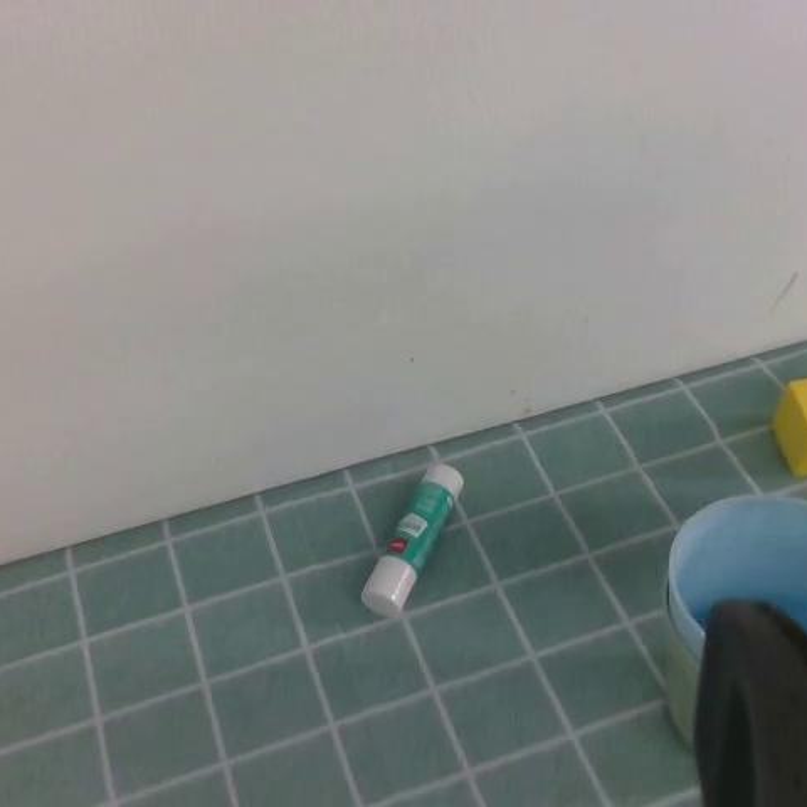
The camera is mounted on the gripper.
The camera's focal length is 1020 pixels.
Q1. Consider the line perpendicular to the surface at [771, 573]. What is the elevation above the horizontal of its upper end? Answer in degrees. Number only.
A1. 25

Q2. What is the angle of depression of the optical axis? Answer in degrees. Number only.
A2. 48

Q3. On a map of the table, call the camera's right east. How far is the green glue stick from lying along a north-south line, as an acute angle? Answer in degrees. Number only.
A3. 29

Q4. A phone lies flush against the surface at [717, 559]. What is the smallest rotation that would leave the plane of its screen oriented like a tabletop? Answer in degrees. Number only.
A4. 65

